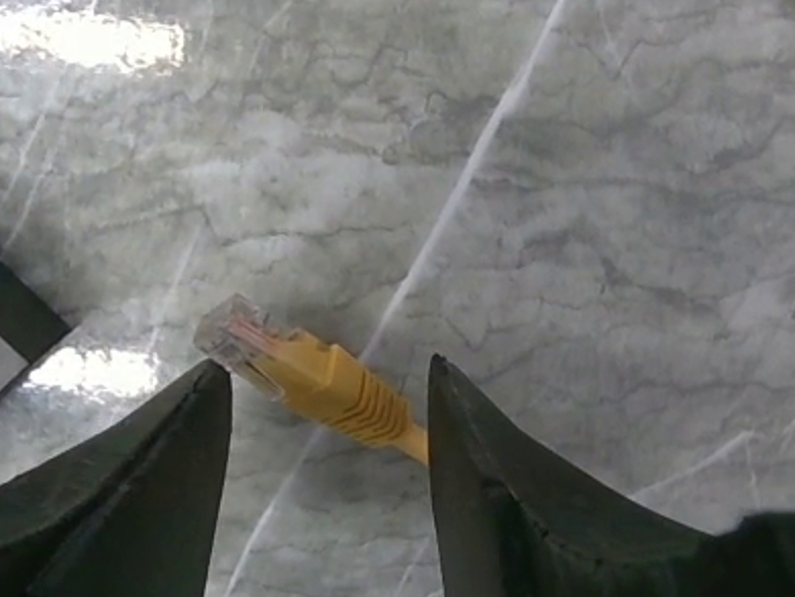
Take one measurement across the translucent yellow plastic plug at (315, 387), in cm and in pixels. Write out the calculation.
Physical size: about 1.4 cm
Edge pixels: (301, 415), (337, 346)
Apparent size = sqrt((337 - 301)^2 + (415 - 346)^2) = 78 px
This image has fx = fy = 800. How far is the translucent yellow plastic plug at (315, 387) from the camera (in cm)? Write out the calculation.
Distance = focal length * physical size / apparent size = 800 * 1.4 / 78 = 14.4 cm
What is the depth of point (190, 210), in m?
0.16
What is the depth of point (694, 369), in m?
0.17
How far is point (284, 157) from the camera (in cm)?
16.0
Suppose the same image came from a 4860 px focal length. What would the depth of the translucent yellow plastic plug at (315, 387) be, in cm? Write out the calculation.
Distance = focal length * physical size / apparent size = 4860 * 1.4 / 78 = 87.2 cm
